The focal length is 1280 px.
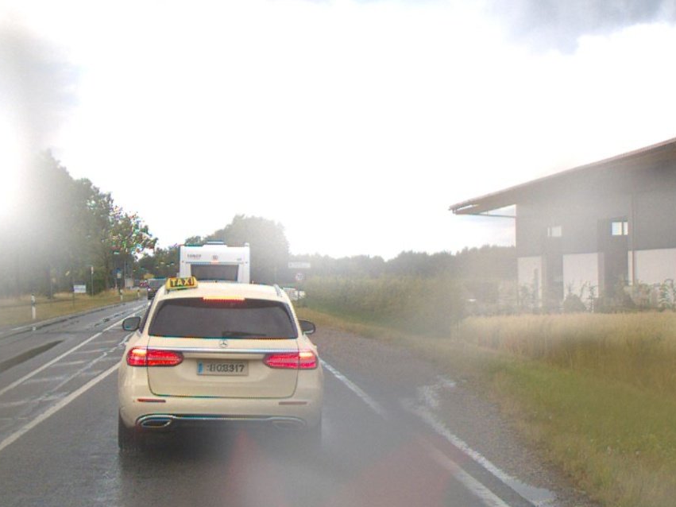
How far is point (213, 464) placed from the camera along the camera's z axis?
1056 centimetres

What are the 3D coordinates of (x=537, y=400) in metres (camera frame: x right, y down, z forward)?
(2.35, 1.66, 15.42)

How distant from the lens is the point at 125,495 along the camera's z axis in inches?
353

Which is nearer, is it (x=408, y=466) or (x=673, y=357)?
(x=408, y=466)

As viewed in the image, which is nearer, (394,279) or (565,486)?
(565,486)

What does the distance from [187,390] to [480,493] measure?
103 inches

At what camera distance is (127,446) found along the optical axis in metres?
11.4

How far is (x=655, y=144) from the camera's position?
56.1 metres

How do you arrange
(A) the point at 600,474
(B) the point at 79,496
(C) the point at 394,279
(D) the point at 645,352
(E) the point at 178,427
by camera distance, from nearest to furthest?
(B) the point at 79,496, (A) the point at 600,474, (E) the point at 178,427, (D) the point at 645,352, (C) the point at 394,279

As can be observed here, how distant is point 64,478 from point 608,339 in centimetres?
1596

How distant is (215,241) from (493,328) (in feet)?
39.7

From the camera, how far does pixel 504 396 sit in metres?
17.0

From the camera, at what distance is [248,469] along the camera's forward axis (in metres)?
10.4

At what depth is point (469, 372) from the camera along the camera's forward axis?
877 inches

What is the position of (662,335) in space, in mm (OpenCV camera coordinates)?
(5430, 1321, 21980)

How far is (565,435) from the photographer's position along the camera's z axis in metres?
12.0

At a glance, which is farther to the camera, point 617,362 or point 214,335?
point 617,362

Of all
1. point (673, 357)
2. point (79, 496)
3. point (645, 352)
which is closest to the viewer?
point (79, 496)

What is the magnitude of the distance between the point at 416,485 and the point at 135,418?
97.1 inches

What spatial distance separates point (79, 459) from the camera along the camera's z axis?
34.8ft

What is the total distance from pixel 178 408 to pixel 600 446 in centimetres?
349

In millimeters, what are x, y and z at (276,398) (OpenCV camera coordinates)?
(-518, 1145, 10618)

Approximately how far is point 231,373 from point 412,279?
4177cm
